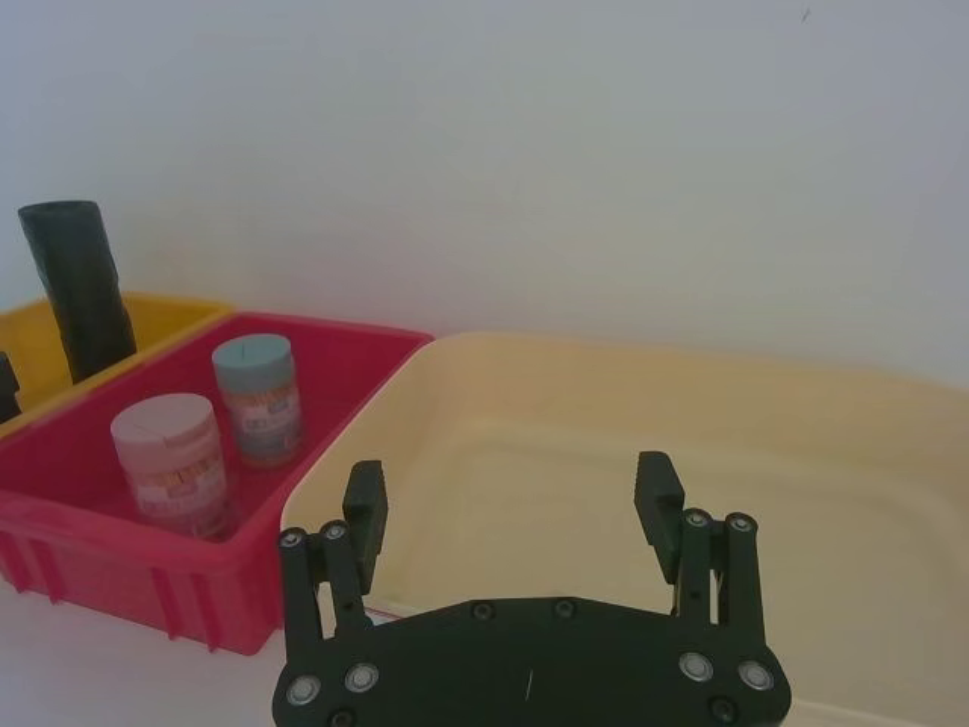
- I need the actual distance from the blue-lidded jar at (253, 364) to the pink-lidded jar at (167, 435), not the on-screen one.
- 0.080 m
